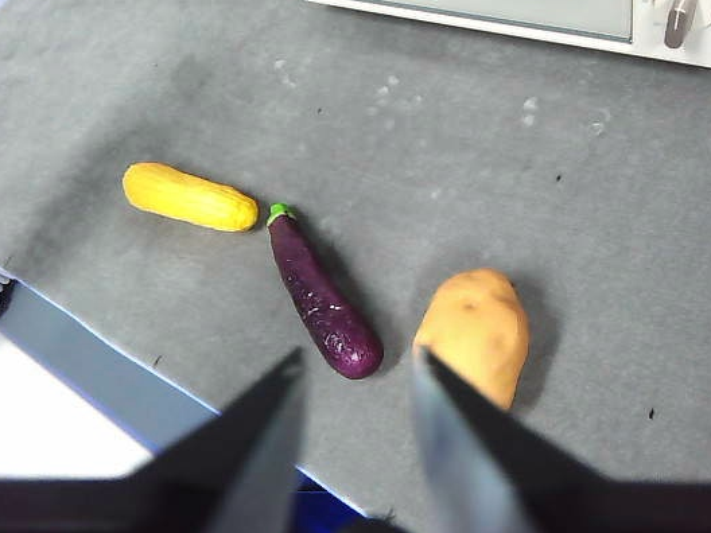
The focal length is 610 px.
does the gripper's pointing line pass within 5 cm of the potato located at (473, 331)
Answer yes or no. No.
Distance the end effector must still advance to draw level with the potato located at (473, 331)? 0.18 m.
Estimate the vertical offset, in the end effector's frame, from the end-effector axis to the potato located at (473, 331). Down 0.10 m.
